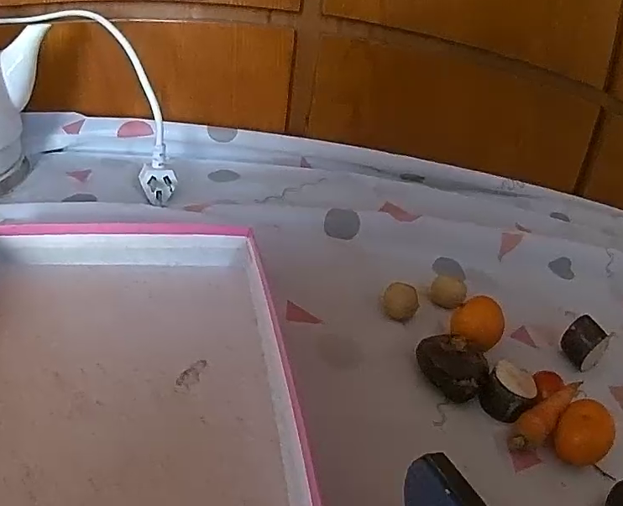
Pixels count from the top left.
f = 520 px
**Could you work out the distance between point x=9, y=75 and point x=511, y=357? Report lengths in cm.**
46.3cm.

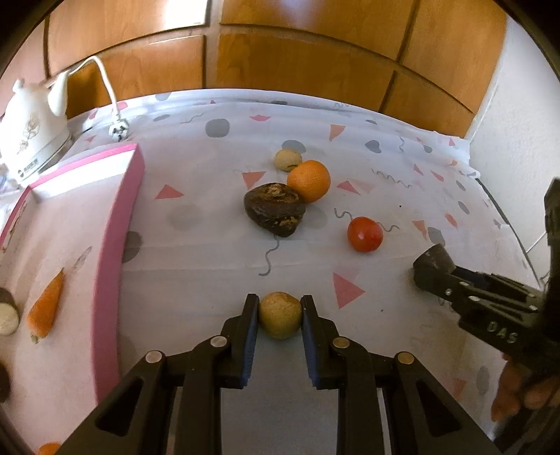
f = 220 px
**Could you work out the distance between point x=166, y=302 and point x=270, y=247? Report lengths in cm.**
8.0cm.

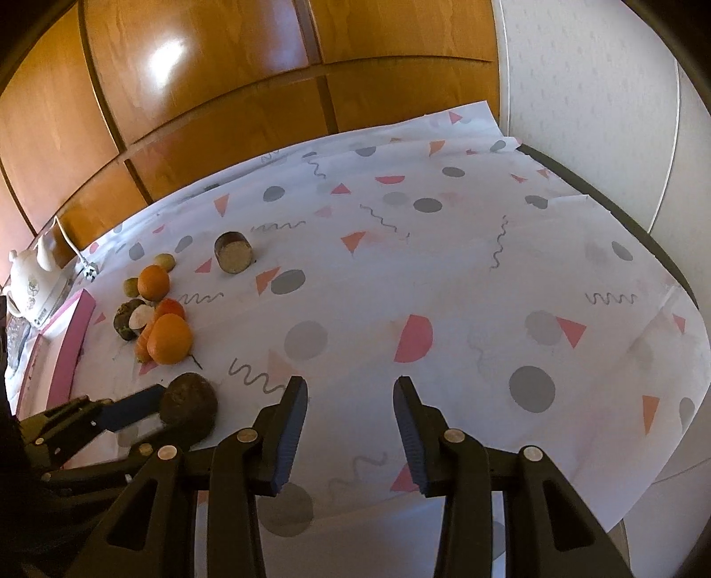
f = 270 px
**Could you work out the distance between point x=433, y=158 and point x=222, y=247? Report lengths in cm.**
30.5cm.

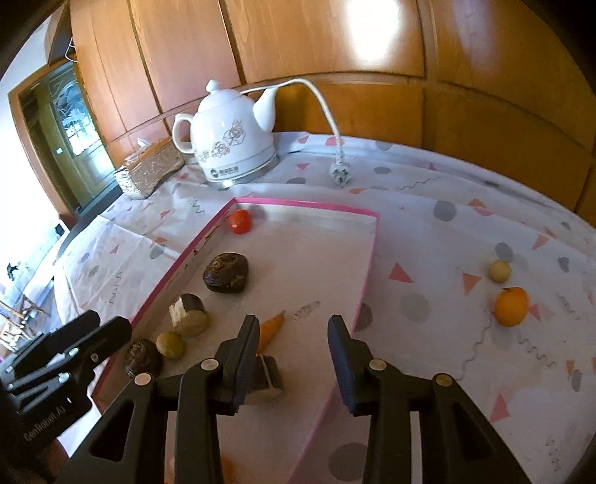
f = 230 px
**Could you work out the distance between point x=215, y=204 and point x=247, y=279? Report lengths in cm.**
16.7cm.

